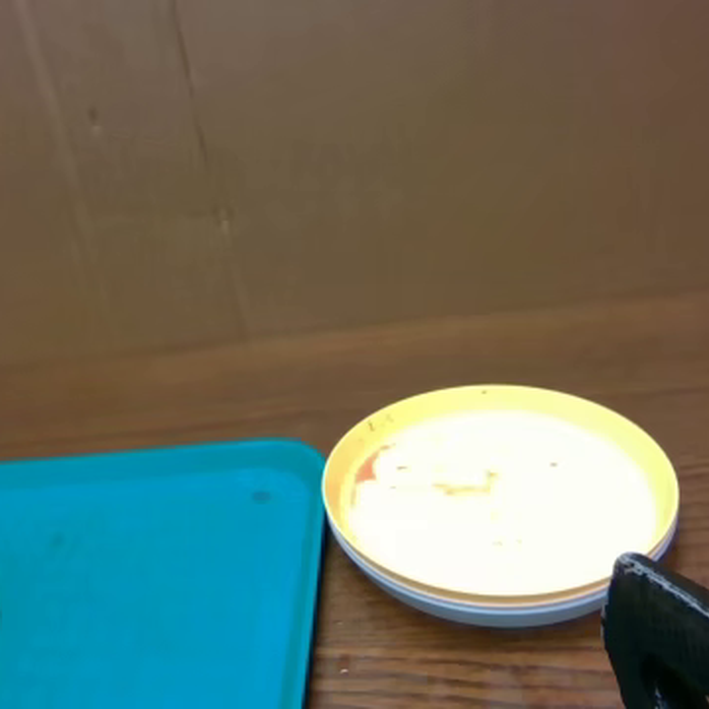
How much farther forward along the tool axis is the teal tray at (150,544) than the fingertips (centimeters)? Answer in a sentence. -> The approach-axis offset between the TCP and the teal tray at (150,544) is 23.6 centimeters.
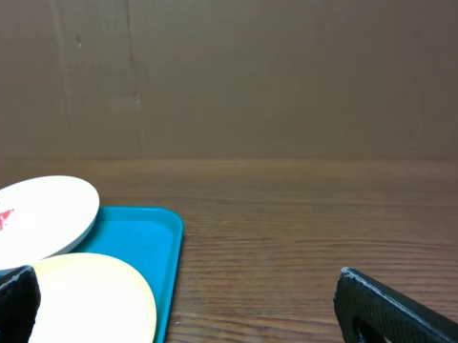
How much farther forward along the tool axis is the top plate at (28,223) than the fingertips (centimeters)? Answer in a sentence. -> The approach-axis offset between the TCP and the top plate at (28,223) is 29.1 centimeters.
